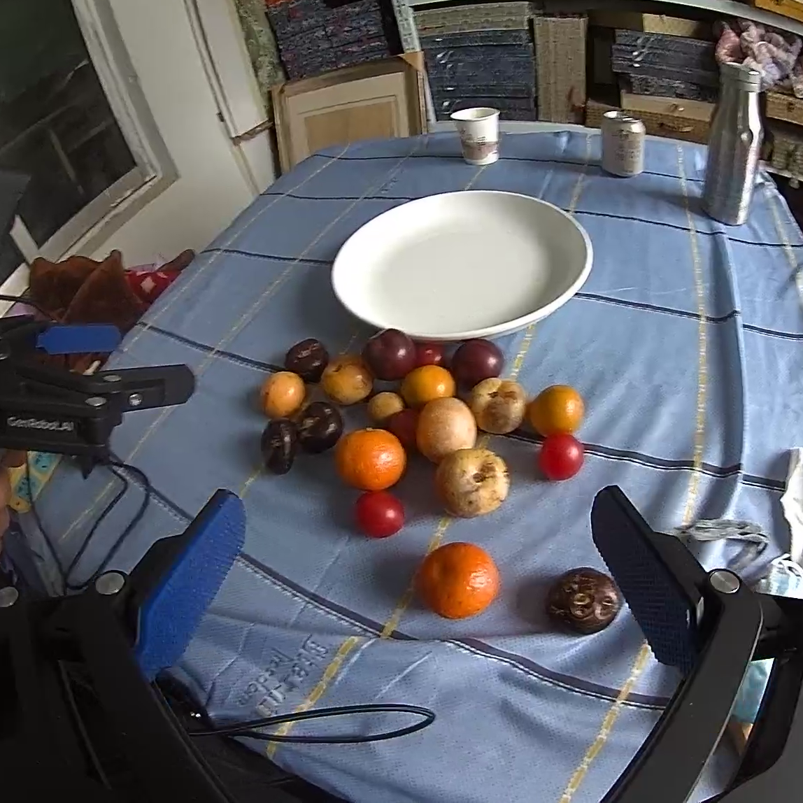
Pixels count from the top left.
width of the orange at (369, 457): 5 cm.
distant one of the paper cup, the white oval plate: The paper cup.
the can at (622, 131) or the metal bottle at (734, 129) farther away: The can.
